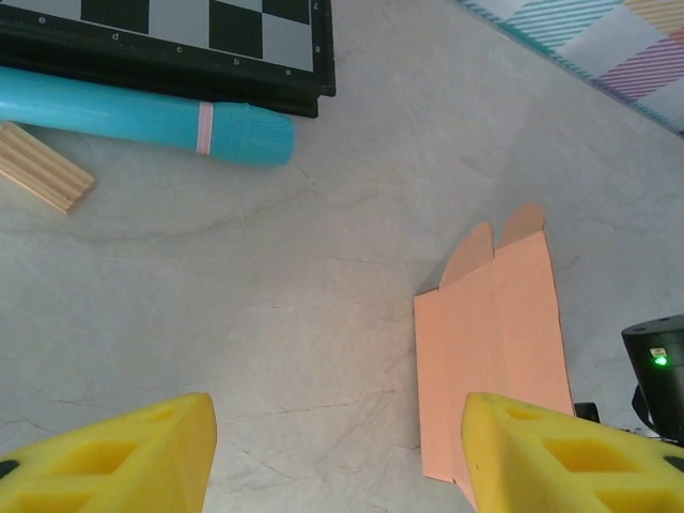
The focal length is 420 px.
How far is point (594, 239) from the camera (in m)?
0.510
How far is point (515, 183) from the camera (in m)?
0.467
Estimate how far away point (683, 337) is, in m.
0.213
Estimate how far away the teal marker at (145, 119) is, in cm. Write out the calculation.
Physical size ~ 3.2 cm
Endpoints: (142, 141), (149, 93)
Size in pixels = sqrt((149 - 142)**2 + (141 - 93)**2) = 49 px
Distance = focal length * physical size / size in pixels = 420 * 3.2 / 49 = 27.4 cm
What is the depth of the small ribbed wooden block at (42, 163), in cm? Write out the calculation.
Physical size ~ 3.1 cm
Endpoints: (25, 188), (52, 149)
Size in pixels = sqrt((52 - 25)**2 + (188 - 149)**2) = 47 px
Distance = focal length * physical size / size in pixels = 420 * 3.1 / 47 = 27.7 cm
